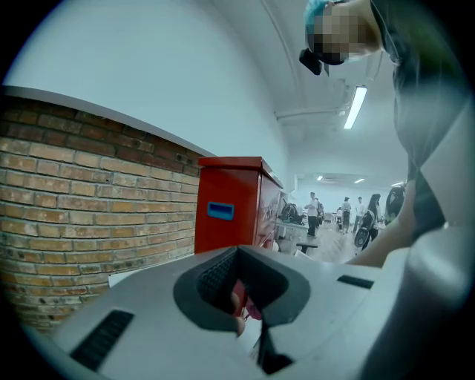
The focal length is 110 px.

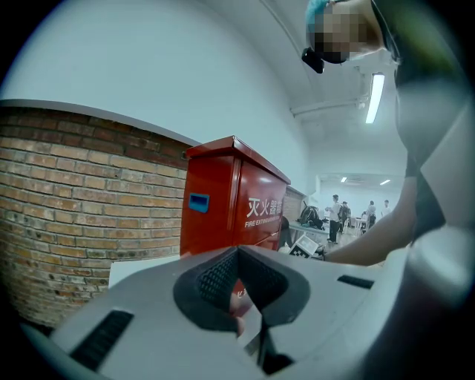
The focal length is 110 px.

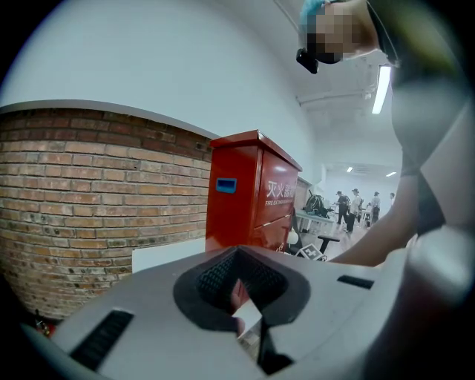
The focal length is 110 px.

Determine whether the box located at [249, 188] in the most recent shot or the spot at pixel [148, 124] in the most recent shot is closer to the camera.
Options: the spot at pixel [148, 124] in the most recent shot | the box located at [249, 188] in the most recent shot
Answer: the box located at [249, 188] in the most recent shot
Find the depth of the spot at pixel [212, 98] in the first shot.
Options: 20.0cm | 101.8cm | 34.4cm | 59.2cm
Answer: 59.2cm
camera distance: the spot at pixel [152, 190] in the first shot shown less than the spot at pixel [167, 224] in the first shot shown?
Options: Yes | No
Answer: Yes
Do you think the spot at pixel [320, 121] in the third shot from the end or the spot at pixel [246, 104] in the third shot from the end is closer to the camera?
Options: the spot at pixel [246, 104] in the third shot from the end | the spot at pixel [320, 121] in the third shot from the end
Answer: the spot at pixel [246, 104] in the third shot from the end
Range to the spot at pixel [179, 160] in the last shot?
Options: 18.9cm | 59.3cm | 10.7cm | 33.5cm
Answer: 59.3cm
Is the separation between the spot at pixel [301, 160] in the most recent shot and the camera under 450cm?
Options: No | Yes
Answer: Yes
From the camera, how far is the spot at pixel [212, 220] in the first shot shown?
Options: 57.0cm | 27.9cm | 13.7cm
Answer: 27.9cm
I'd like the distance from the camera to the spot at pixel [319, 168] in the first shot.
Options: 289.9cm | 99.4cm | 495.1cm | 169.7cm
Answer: 289.9cm
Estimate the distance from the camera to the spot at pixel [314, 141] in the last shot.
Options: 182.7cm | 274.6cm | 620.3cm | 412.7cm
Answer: 274.6cm
